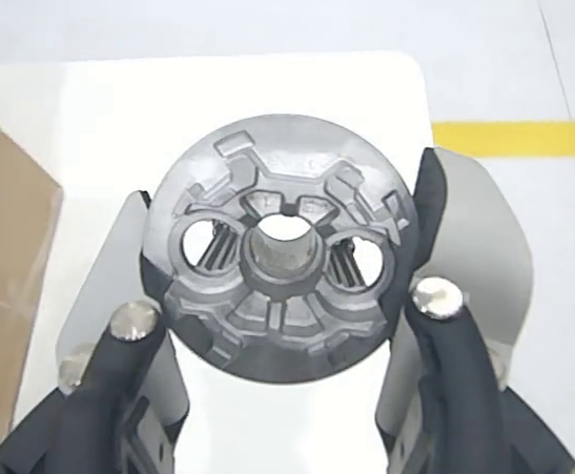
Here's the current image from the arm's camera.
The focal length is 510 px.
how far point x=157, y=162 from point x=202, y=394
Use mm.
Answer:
204 mm
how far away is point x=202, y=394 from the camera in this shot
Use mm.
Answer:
409 mm
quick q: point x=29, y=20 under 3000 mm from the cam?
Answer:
yep
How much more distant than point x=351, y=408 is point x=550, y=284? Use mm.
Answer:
640 mm
